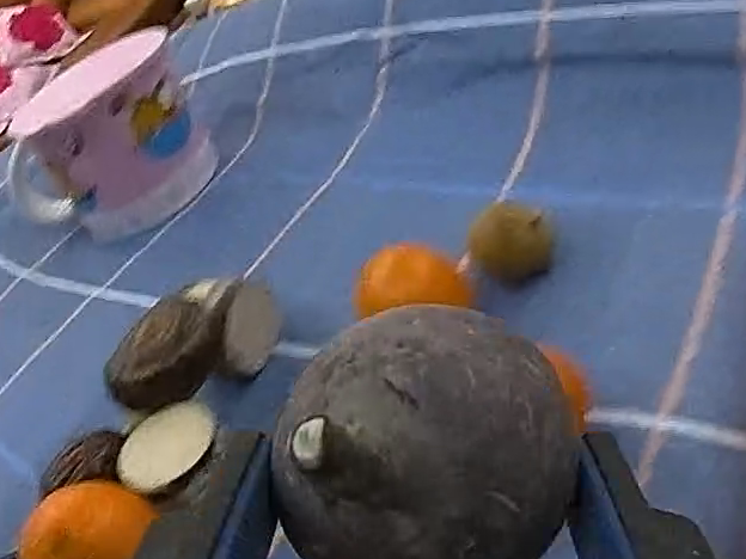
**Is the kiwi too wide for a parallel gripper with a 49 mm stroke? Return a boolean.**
False

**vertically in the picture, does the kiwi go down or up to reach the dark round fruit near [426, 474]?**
down

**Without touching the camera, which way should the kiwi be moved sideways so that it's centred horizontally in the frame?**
left

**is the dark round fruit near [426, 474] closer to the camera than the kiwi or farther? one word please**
closer

